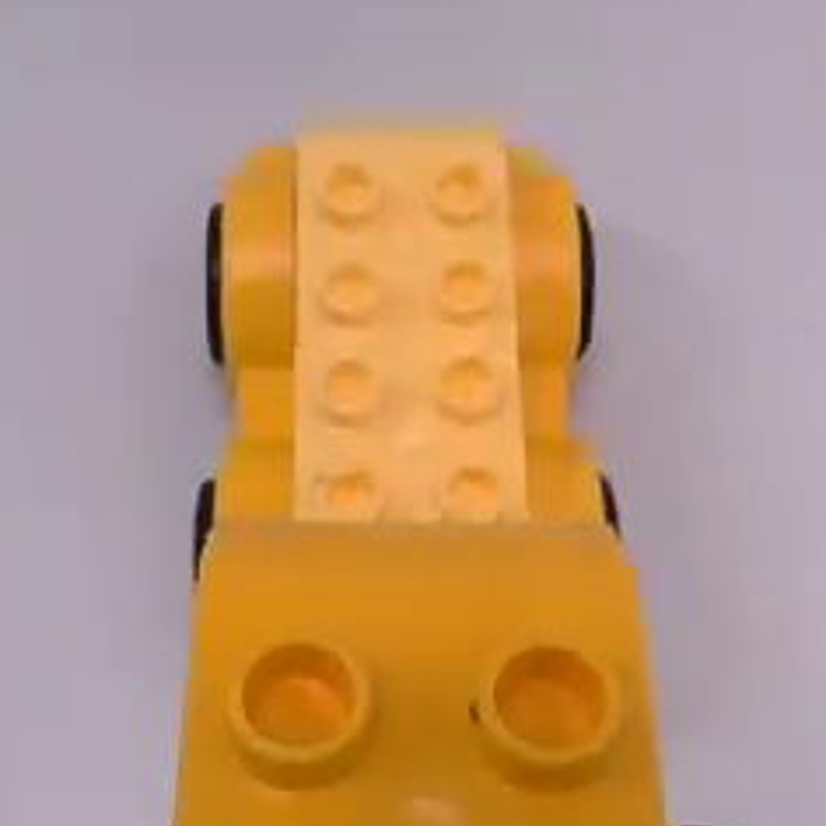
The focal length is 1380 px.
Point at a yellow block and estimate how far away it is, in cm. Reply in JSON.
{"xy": [407, 355], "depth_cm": 19.1}
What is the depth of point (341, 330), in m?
0.193
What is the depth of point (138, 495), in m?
0.225
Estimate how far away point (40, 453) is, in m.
0.227
